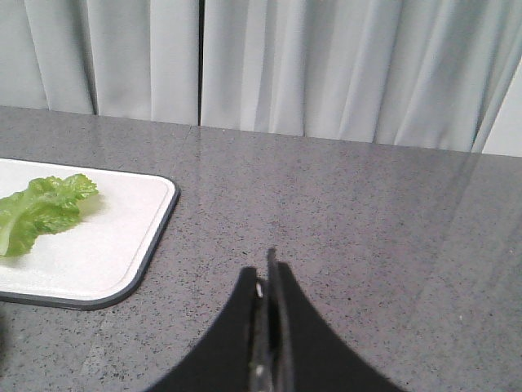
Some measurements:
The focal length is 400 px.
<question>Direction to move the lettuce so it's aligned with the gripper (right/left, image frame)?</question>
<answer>Right</answer>
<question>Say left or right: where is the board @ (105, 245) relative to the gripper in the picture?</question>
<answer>Left</answer>
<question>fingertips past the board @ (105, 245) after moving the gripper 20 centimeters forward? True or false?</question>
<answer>False</answer>
